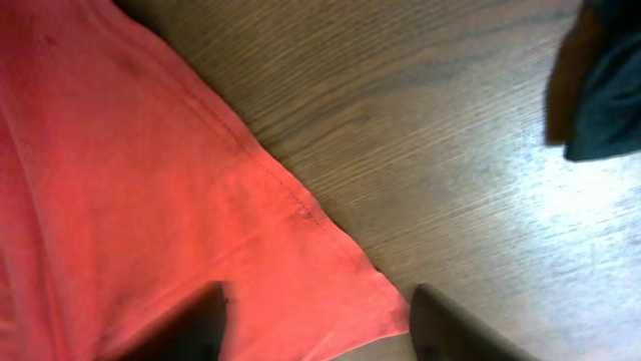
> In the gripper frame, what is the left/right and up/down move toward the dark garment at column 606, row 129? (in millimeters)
Right 133 mm and up 30 mm
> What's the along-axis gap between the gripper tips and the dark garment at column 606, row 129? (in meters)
0.074 m
